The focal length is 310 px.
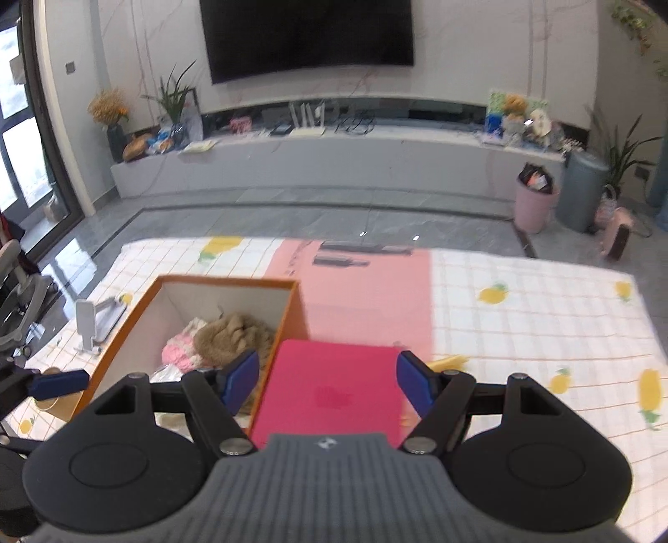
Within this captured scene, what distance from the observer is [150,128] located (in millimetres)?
1926

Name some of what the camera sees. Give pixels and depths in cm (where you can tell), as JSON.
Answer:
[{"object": "small white stand", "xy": [89, 321], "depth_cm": 43.4}, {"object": "white checked mat", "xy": [521, 326], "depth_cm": 41.5}, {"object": "dark tv", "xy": [307, 35], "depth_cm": 129.5}, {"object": "red lid", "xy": [334, 390], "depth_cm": 25.3}, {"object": "box", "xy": [288, 321], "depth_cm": 32.8}, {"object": "pink band", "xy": [368, 284]}]

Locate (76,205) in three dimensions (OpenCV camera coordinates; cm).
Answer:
(-209.3, -63.1, 191.1)

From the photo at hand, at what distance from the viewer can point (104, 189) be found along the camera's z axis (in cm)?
206.7

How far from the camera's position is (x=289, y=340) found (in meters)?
0.29

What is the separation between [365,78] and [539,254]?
1.30m

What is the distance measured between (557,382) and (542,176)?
46.01 inches

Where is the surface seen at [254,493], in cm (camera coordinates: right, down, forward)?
(-1.3, 3.6, 4.4)

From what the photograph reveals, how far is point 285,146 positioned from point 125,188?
1.43 m

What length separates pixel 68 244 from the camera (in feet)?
5.55

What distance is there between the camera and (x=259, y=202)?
1.70 meters

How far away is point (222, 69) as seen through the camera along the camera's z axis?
148.9 centimetres

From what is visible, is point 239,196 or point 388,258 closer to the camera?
point 388,258

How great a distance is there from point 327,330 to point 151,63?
7.674 feet

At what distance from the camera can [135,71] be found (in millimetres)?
1597

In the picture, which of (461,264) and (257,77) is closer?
(461,264)

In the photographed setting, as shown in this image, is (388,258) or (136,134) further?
(136,134)

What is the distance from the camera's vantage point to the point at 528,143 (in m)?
1.38
